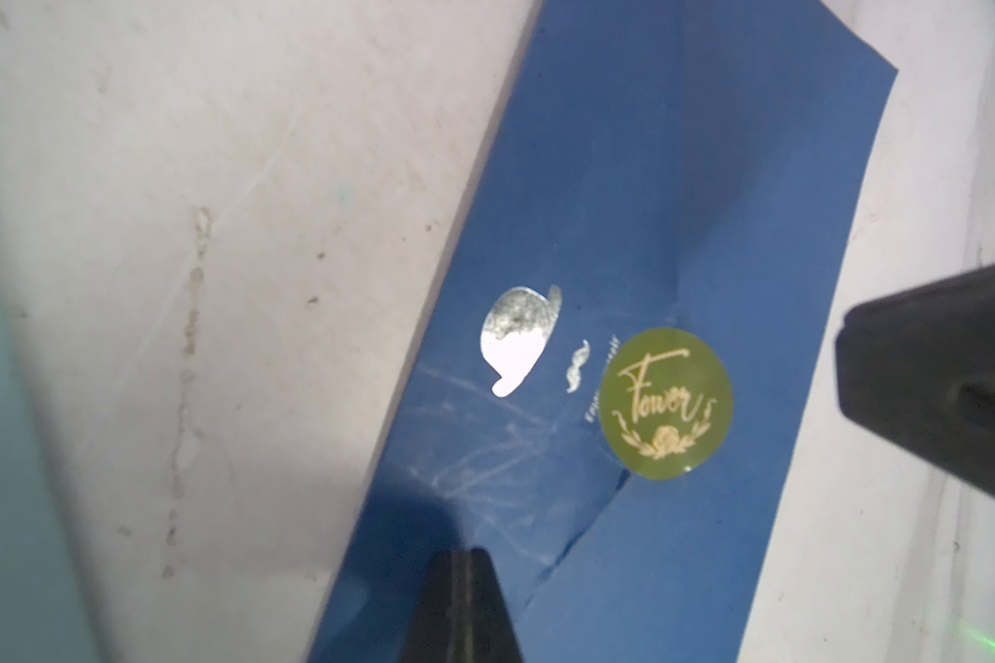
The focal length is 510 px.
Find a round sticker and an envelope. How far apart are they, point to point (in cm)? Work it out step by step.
Round sticker: at (665, 393), depth ≈ 11.2 cm
Envelope: at (675, 169), depth ≈ 12.0 cm
Offset across the image ≈ 4.8 cm
Depth offset = 12.0 − 11.2 = 0.8 cm
Total distance = √(offset across the image² + depth offset²) = √(4.8² + 0.8²) = 4.9 cm
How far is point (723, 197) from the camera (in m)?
0.127
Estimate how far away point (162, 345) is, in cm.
7.9
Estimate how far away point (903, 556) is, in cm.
16.7
